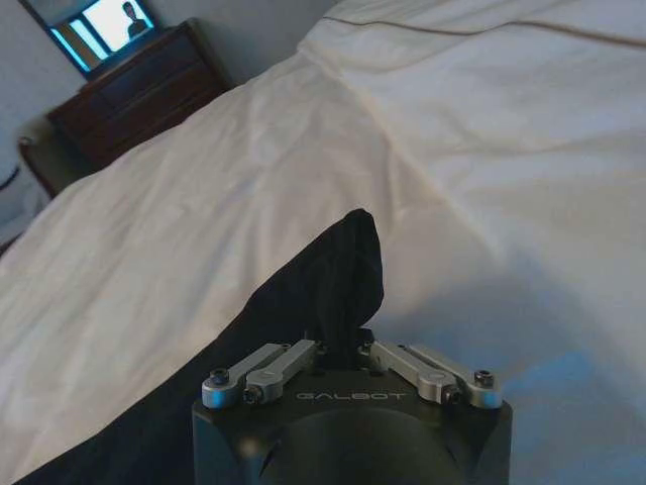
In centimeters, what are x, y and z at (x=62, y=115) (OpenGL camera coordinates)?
(-175.1, 88.7, -267.1)

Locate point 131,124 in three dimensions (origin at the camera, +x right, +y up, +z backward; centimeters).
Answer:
(-132.5, 85.6, -278.3)

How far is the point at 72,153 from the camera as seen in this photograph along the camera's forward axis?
2.971 m

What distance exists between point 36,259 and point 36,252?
0.283 ft

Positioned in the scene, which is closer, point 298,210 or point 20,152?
point 298,210

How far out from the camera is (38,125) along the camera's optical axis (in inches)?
102.04

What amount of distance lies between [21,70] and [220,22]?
1.510 meters

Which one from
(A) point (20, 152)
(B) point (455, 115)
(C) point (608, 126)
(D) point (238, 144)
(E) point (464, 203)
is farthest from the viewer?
(A) point (20, 152)

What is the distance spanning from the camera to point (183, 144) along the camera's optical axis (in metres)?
1.091

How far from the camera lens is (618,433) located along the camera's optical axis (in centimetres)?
19.4

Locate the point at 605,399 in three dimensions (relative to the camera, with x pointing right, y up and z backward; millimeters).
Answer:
(148, -80, -203)

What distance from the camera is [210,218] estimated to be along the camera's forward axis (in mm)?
619

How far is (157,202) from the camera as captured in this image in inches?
32.41

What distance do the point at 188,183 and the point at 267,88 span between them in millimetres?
406

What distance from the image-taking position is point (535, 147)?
0.290 meters

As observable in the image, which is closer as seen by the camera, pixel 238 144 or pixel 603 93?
pixel 603 93

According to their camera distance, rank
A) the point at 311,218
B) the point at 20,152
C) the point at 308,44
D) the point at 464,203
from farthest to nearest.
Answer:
the point at 20,152, the point at 308,44, the point at 311,218, the point at 464,203

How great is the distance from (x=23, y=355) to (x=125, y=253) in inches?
8.48

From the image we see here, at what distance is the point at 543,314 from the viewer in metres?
0.252

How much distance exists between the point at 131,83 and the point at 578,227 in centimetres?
299.5

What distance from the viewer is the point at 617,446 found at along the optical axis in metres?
0.191

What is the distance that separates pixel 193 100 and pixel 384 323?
2.844 meters

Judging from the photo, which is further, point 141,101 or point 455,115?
point 141,101
